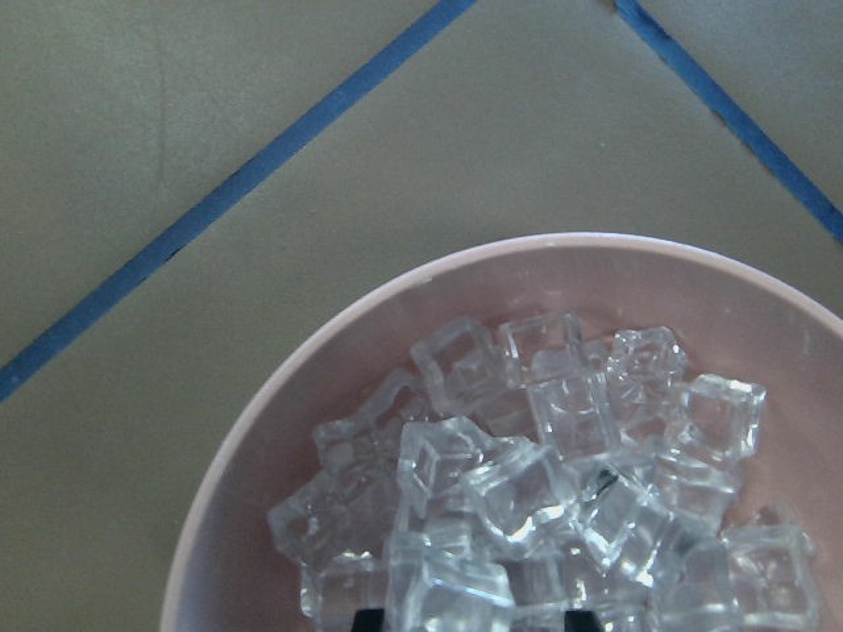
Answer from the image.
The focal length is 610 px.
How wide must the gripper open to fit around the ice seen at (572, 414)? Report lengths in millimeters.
23
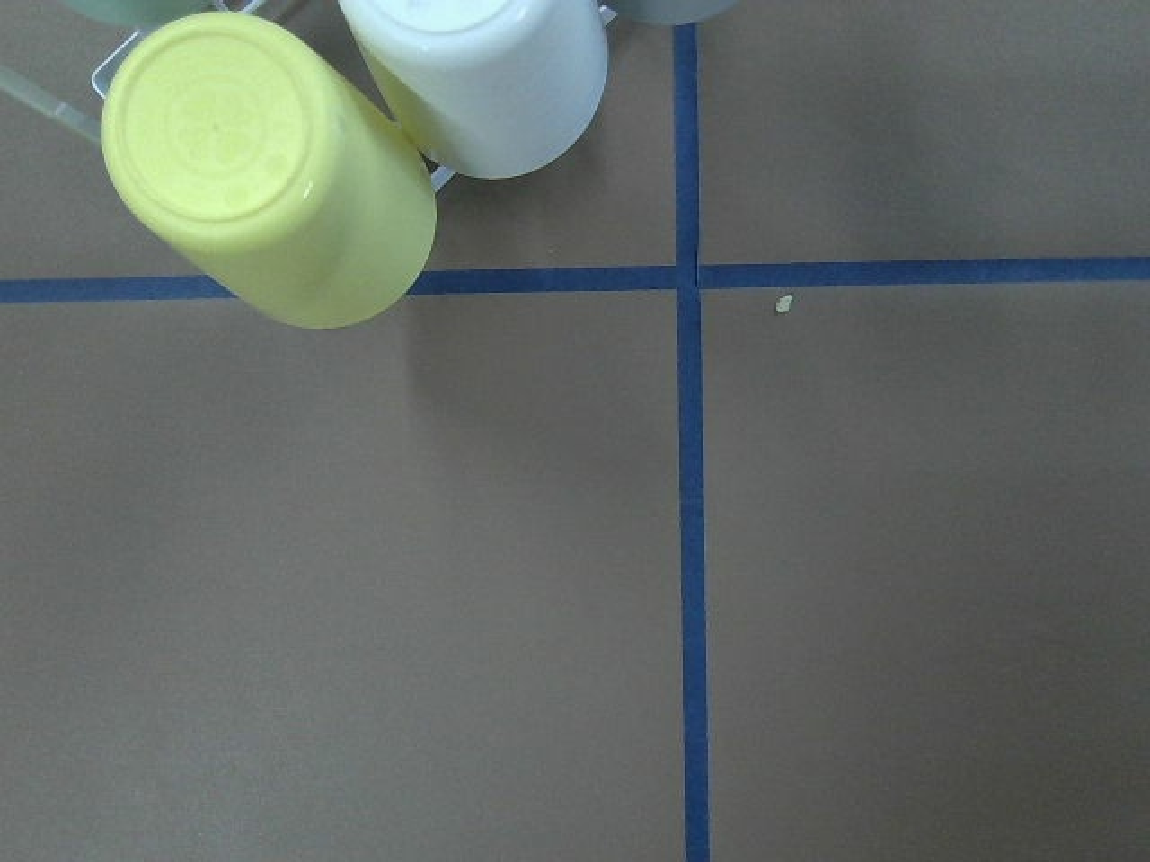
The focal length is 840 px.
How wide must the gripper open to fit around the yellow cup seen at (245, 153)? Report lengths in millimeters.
57
